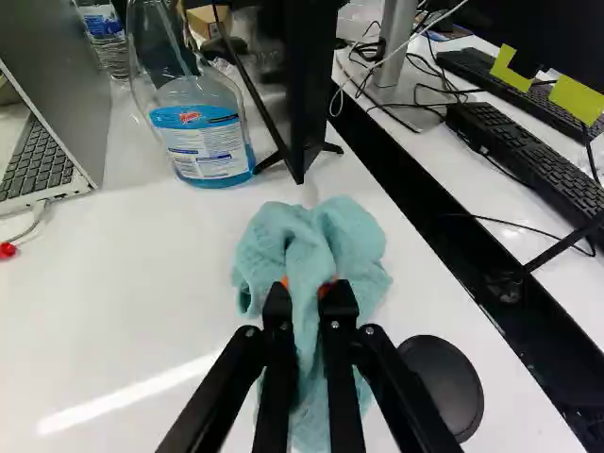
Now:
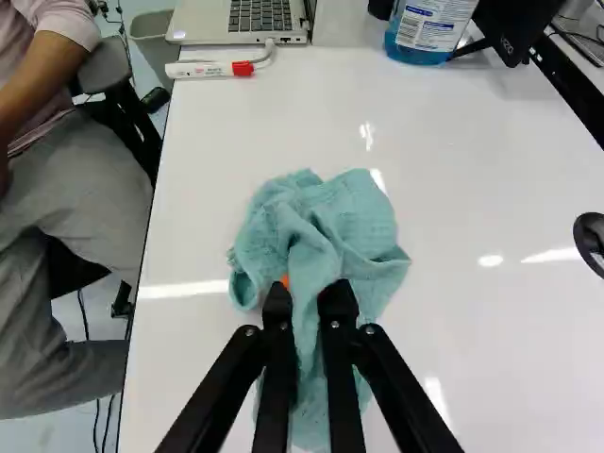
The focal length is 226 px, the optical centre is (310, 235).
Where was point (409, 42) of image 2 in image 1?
[196, 175]
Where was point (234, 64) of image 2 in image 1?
out of view
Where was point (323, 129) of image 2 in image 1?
[82, 320]
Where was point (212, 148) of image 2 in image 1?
out of view
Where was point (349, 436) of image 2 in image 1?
on the gripper
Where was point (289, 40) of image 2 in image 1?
[65, 195]
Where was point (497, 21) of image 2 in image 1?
[278, 137]
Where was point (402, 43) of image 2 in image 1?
[191, 177]
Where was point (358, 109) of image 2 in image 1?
[136, 272]
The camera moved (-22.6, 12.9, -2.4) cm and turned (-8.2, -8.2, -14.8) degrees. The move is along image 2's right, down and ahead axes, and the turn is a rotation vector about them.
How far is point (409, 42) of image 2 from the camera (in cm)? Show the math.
Same point in image 1: (196, 175)
Lens distortion: small
Corrected for the turn = (196, 175) rotated by (8.2, 8.2, 14.8) degrees = (251, 120)
Shift in x = 251 - 409 = -158 px
Pixels from centre = 251 - 310 = -59 px
Depth = (focal length * move right - pixels from centre * move ahead) / shift = (226 * (-22.6) - (-59) * (-2.4)) / (-158) = (-5107.6 - 141.6) / (-158) = -5249.2 / (-158) = 33.2 cm
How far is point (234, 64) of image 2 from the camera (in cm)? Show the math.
Same point in image 1: out of view, so can't triangulate
Depth ≈ 31.2 cm
